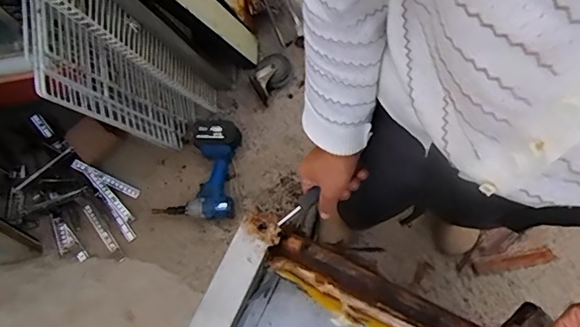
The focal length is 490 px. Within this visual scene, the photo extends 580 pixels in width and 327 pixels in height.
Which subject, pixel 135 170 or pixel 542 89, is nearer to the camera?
pixel 542 89

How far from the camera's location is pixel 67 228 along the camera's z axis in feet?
4.221

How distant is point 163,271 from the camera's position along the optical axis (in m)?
1.288

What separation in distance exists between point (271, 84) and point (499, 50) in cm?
113.0

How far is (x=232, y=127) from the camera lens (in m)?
1.302

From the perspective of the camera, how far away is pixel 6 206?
1274 mm

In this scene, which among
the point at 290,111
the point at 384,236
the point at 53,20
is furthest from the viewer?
the point at 290,111

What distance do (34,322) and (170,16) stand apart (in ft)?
2.628

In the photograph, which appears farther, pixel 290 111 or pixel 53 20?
pixel 290 111

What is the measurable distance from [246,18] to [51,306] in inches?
35.02

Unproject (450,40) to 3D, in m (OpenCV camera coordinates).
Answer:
(0.085, -0.065, 0.257)

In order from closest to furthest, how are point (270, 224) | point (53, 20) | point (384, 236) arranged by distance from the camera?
point (270, 224)
point (53, 20)
point (384, 236)

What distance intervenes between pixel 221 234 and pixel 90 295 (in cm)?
35.4

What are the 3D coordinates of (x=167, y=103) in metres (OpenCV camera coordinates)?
(-0.314, -0.152, 1.244)

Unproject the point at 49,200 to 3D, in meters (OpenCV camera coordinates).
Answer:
(-0.630, 0.097, 1.275)

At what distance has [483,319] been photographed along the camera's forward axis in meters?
1.225

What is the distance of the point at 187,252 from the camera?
1297 mm

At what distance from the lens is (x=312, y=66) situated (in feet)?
1.622

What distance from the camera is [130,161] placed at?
4.390 ft

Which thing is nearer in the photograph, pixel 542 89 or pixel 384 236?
pixel 542 89

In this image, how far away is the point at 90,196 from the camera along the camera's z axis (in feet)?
4.247

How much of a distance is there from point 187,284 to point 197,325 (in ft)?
2.423

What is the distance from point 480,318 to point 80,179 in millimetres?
1096
